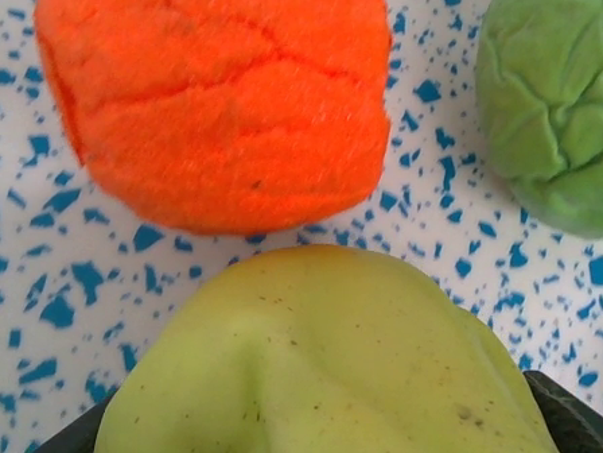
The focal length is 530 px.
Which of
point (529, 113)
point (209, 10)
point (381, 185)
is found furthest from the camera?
point (381, 185)

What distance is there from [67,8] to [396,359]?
0.06 meters

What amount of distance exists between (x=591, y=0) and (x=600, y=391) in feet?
0.31

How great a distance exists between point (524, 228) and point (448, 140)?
3.0 cm

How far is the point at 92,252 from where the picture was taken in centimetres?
11.6

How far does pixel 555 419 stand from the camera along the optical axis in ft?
0.25

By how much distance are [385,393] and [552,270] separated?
0.09 meters

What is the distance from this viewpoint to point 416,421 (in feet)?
0.20

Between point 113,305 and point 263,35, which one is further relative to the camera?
point 113,305

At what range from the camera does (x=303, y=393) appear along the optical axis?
6.6 centimetres

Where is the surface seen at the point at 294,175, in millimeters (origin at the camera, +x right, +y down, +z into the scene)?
(-1, -7, 77)

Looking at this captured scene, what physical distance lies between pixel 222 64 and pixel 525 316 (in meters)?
0.10

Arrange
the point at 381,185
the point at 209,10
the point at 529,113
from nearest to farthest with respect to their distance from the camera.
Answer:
the point at 209,10, the point at 529,113, the point at 381,185

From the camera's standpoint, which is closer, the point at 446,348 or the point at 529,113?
the point at 446,348

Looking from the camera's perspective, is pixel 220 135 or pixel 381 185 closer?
pixel 220 135

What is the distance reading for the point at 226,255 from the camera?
0.393ft

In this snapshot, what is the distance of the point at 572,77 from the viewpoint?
0.09 metres

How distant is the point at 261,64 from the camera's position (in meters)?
0.07

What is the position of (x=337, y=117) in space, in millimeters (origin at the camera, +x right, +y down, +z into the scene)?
(5, -15, 75)

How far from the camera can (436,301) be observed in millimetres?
79

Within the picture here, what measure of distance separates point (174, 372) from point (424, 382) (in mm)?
33

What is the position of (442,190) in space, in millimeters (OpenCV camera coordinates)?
(35, -9, 130)

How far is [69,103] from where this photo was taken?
0.08 metres
